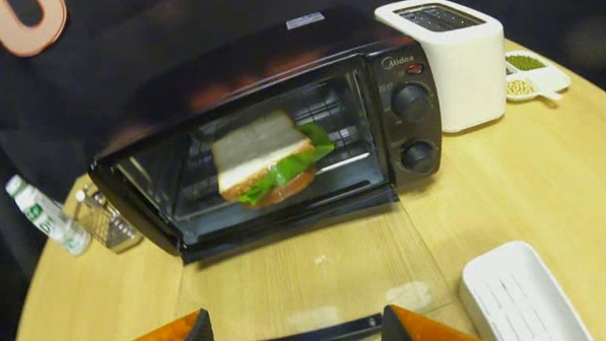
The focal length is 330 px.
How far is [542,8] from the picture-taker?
0.64 m

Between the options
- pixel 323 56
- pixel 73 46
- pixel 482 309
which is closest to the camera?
pixel 482 309

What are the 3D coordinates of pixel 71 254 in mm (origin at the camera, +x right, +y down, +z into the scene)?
(-407, 167, 466)

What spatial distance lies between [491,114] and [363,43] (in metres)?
0.24

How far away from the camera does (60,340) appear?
12.67 inches

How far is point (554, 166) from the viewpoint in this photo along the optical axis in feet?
1.08

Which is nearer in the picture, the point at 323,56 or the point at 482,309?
the point at 482,309

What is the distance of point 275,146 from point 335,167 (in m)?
0.09

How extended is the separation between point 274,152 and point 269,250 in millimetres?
134

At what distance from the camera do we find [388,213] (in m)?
0.36

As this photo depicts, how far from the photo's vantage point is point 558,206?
288mm

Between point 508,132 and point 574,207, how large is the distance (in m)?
0.16

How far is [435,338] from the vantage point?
0.10 metres

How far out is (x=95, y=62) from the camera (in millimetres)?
645

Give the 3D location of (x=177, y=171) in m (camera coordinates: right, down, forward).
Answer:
(-0.154, 0.000, 0.387)

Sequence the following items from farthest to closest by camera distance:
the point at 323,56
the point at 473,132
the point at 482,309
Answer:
the point at 473,132
the point at 323,56
the point at 482,309

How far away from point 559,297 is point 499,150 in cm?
24.9

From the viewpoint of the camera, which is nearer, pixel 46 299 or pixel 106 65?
pixel 46 299

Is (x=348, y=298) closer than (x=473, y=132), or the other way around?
(x=348, y=298)

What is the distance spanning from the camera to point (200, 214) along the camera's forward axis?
37.7 centimetres

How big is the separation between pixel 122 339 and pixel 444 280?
0.37 m

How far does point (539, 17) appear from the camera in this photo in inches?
26.00

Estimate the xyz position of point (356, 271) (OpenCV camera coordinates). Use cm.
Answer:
(5.4, 11.4, 31.3)
